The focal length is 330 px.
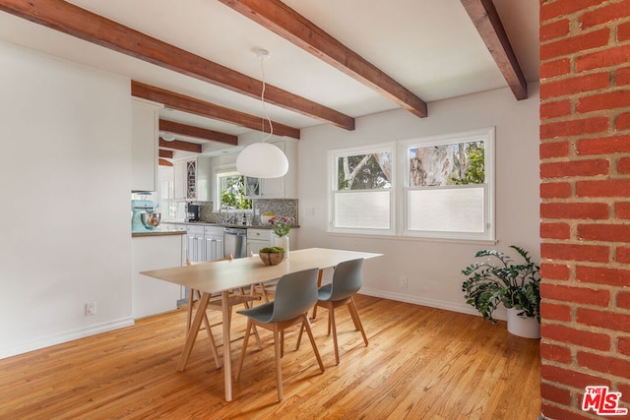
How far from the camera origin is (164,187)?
832 centimetres

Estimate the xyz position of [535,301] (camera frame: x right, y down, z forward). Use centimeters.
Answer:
(191, 80, 286)

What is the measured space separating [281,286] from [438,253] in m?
2.50

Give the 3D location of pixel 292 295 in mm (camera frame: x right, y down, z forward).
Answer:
(-141, 547, 2105)

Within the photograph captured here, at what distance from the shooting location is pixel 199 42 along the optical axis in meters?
2.49

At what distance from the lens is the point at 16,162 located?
2617mm

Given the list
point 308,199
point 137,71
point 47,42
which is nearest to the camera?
point 47,42

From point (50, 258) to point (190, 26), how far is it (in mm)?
2236

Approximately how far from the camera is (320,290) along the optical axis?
2.97 meters

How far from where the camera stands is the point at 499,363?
8.20 ft

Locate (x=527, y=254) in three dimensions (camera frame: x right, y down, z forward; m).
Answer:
(2.14, 0.45, 3.33)

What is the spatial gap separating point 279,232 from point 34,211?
2004 mm

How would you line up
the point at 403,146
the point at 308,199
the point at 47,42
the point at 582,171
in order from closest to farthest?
the point at 582,171 < the point at 47,42 < the point at 403,146 < the point at 308,199

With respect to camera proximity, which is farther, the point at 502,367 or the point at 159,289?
the point at 159,289

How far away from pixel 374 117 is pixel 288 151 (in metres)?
1.46

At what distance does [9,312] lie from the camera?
2588 mm

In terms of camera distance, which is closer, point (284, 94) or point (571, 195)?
point (571, 195)

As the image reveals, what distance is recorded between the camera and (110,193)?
3158mm

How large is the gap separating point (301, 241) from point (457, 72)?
125 inches

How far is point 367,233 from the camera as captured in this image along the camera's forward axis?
4480 mm

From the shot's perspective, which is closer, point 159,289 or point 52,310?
point 52,310

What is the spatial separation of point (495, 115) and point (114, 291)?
4266 mm

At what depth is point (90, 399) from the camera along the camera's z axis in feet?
6.66
